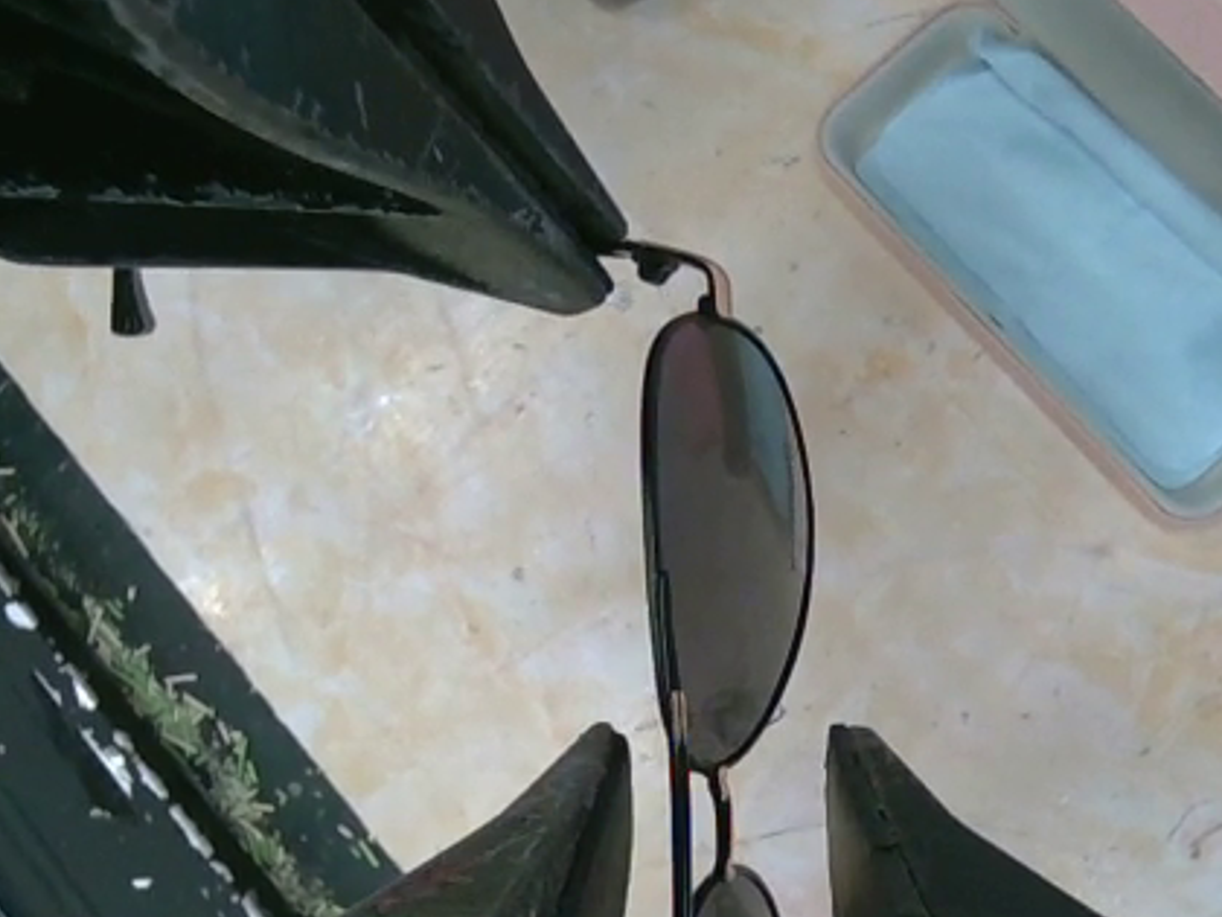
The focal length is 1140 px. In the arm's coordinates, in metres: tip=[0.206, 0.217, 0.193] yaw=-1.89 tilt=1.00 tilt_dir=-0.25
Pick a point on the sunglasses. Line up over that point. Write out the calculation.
Sunglasses: pixel (728, 525)
Going straight down, the gripper lands at: (733, 746)
Error right in the image ≈ -0.001 m
Error up in the image ≈ 0.028 m
Image right, in the arm's axes = (cos(yaw), sin(yaw)) = (cos(-1.89), sin(-1.89)) = (-0.314, -0.949)
Image up, in the arm's axes = (-sin(yaw), cos(yaw)) = (0.949, -0.314)
Move = error right × image right + error up × image up = -0.001 × (-0.314, -0.949) + 0.028 × (0.949, -0.314) = (0.027, -0.008) m
New position = tip + move = (0.206, 0.217) + (0.027, -0.008) = (0.233, 0.209) m
Distance to move = √(0.027² + (-0.008)²) = 0.028 m
Lined up to begin with (within 0.02 m)? 0.028 ≥ 0.02, so no
